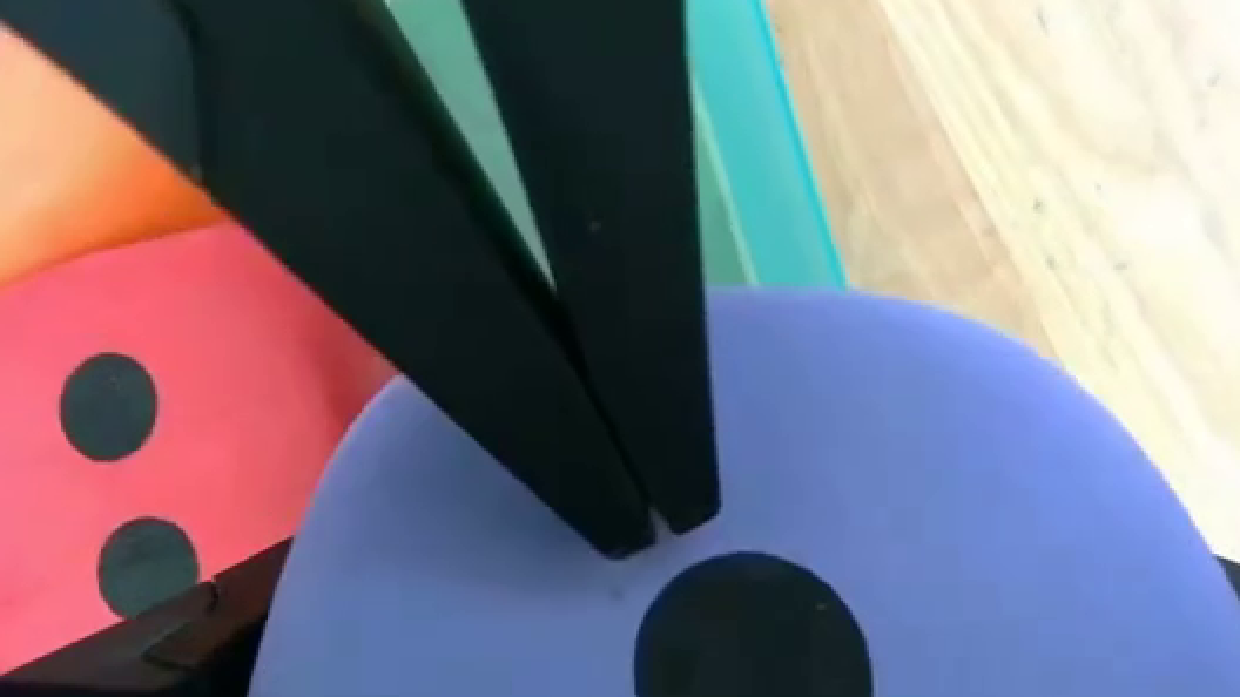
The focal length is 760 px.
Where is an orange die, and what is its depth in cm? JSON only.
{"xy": [5, 167], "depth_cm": 13.0}
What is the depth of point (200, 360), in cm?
13.3
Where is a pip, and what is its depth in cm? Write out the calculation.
Location: (755, 660)
Edge pixels: (635, 670), (870, 670)
Size in the image = 870 − 635 = 235 px
Physical size ≈ 2.0 cm
Depth = focal length × physical size / size in the image = 760 × 2.0 / 235 = 6.5 cm
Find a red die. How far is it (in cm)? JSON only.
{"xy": [97, 447], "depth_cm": 12.9}
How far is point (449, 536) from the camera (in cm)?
6.9
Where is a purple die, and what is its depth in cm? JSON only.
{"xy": [811, 484], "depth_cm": 6.7}
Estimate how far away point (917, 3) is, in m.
0.20
